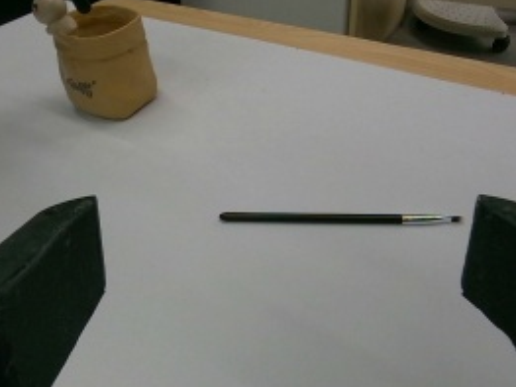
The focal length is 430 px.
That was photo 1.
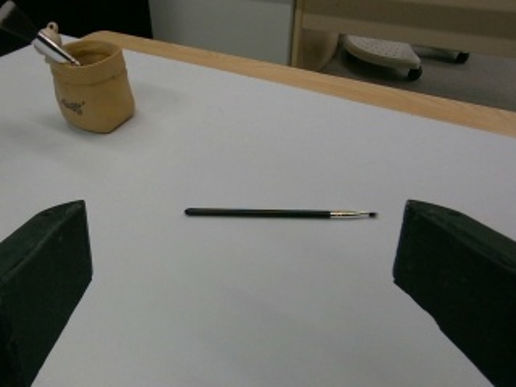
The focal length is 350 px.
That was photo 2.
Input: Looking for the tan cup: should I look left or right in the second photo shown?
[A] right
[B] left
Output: B
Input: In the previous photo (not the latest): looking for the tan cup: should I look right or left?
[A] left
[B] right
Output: A
